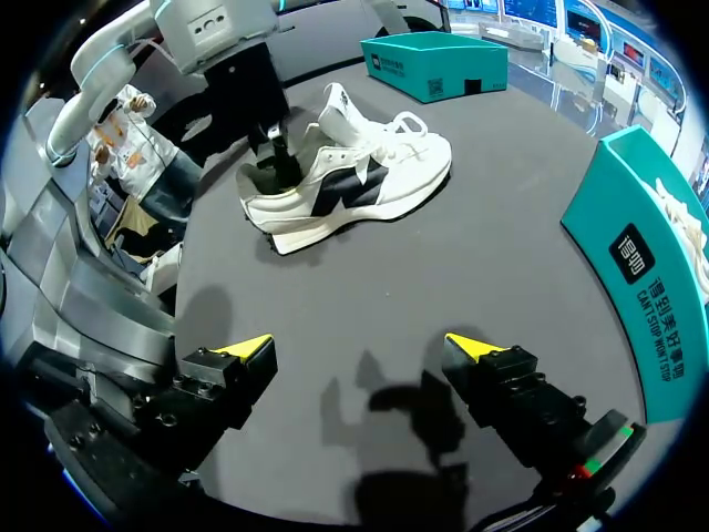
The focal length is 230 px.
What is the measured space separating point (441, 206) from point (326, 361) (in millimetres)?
237

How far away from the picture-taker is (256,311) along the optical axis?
279mm

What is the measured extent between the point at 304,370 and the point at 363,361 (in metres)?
0.07

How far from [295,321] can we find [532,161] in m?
0.45

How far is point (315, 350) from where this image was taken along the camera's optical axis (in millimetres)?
238

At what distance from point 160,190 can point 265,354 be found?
1289mm

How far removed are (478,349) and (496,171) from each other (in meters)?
0.32

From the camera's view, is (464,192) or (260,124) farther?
(464,192)

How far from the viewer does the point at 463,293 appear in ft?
0.75

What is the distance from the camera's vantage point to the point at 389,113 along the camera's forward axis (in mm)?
457

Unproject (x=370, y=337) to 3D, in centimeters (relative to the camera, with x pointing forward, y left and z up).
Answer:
(23.2, -1.4, -8.4)

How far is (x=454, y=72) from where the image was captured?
0.39 metres

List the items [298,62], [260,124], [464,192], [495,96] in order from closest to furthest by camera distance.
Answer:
1. [260,124]
2. [464,192]
3. [495,96]
4. [298,62]

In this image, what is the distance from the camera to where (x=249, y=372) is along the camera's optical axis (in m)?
0.08

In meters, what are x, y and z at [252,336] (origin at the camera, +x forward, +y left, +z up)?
(0.263, 0.133, -0.101)

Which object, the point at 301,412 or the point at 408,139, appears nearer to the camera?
the point at 301,412

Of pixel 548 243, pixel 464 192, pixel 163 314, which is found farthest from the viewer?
pixel 163 314

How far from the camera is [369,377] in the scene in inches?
8.29

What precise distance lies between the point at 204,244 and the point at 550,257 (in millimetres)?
556

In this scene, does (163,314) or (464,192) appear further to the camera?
(163,314)

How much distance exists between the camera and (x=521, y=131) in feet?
1.12

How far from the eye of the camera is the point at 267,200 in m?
0.24

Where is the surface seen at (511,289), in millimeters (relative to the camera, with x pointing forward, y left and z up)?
(215, -169, -37)
